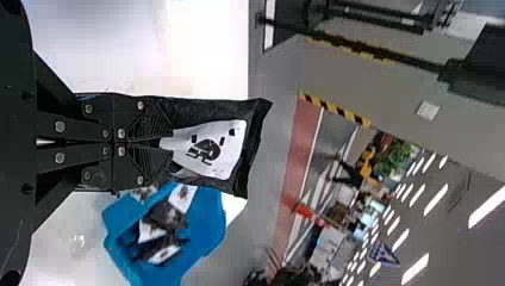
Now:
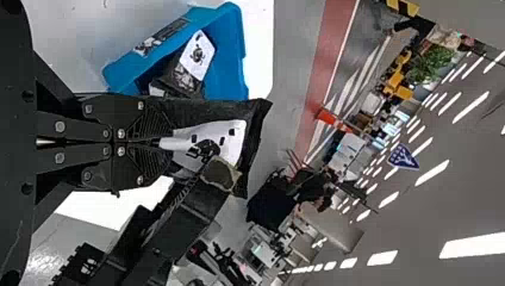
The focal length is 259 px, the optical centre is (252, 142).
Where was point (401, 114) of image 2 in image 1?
[376, 204]
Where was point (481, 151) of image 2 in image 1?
[456, 244]
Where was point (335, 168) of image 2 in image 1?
[317, 265]
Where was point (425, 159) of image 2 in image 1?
[406, 252]
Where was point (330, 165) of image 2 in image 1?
[312, 261]
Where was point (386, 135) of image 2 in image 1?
[365, 226]
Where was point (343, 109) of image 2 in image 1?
[319, 201]
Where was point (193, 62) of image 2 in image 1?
[179, 197]
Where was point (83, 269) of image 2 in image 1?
out of view
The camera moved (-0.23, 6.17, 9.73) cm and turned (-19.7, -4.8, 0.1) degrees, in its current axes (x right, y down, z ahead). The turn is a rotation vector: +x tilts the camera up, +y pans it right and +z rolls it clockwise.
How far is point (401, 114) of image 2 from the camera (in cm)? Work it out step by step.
In image 1: (376, 204)
Lens distortion: small
Without the rotation = (376, 204) rotated by (19.7, 4.8, -0.1) degrees = (401, 114)
Disparity in x = 401 - 401 = 0 px, too small to triangulate
Estimated depth ≈ 888.2 cm
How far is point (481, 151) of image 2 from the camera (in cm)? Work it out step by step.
In image 1: (456, 244)
Lens distortion: small
Without the rotation = (456, 244) rotated by (19.7, 4.8, -0.1) degrees = (477, 153)
Disparity in x = 477 - 481 = -4 px, too small to triangulate
Estimated depth ≈ 419.7 cm
